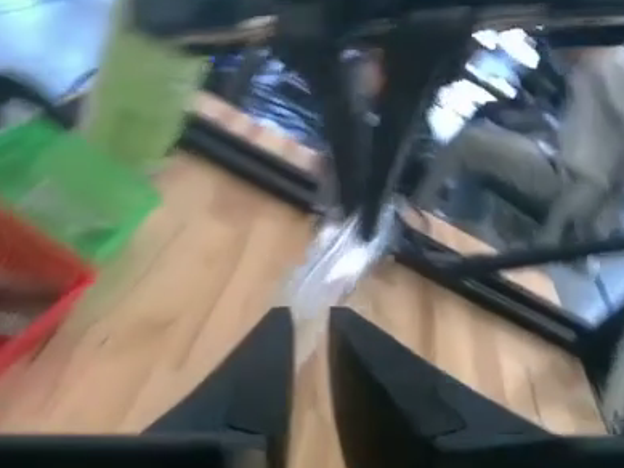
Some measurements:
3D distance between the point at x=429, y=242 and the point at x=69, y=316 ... 19.5 inches.
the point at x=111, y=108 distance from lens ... 20.6 inches.
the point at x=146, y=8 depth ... 7.6 inches.
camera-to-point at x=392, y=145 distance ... 7.5 inches.
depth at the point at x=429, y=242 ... 29.1 inches.
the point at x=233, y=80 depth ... 77.8 inches.
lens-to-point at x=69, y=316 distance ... 15.8 inches.
